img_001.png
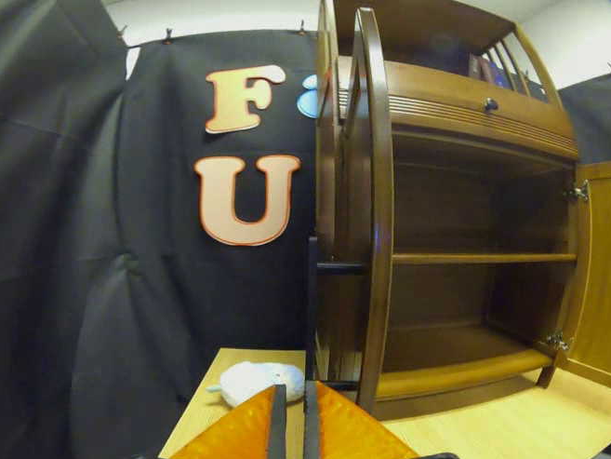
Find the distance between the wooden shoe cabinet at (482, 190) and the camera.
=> 0.782 metres
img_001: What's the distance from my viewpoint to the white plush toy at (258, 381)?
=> 0.499 metres
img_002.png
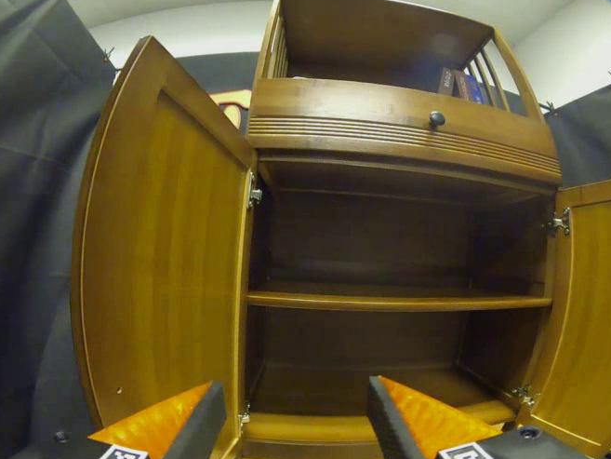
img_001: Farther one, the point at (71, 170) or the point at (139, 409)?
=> the point at (139, 409)
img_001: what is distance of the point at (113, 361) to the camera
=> 0.654 metres
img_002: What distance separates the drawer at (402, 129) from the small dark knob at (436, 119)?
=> 0.060 metres
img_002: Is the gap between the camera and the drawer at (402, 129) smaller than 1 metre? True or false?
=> true
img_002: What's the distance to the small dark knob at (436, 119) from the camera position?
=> 0.400 metres
